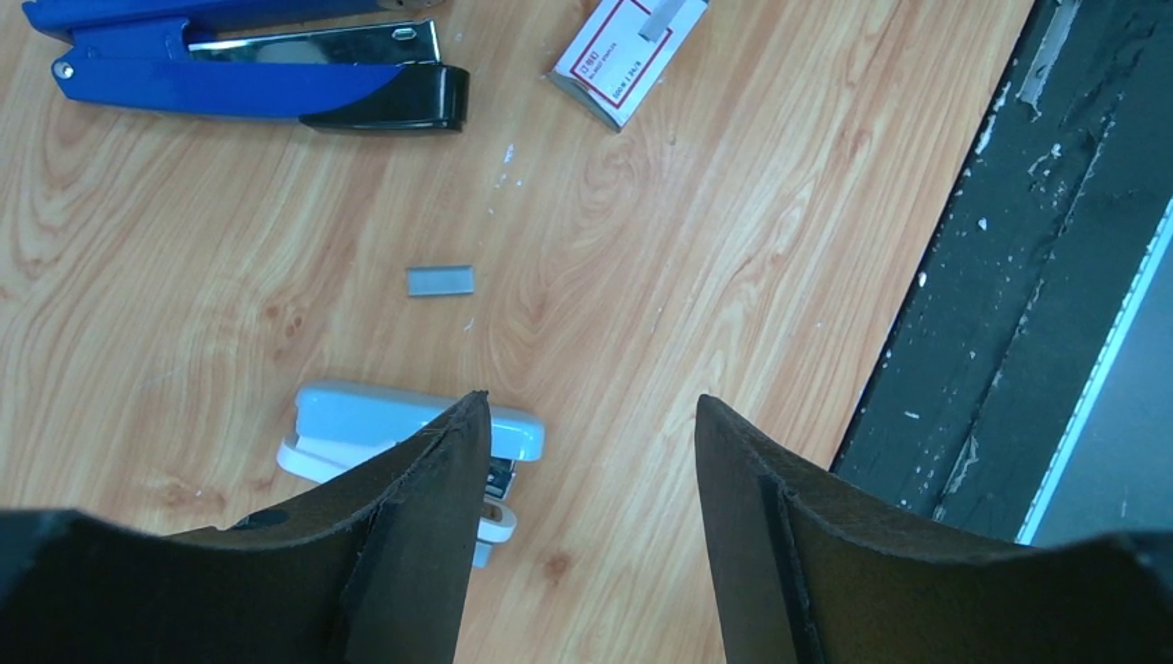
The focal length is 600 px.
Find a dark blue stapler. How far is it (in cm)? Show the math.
Position in the image: (347, 76)
Edges: (53, 65), (447, 65)
Size in the image = 447 - 53 = 394 px
Actual size ≈ 14.0 cm
Depth = focal length · actual size / size in the image = 600 · 14.0 / 394 = 21.3 cm
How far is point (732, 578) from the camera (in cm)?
10.9
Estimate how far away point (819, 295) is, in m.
0.301
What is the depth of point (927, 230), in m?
0.306
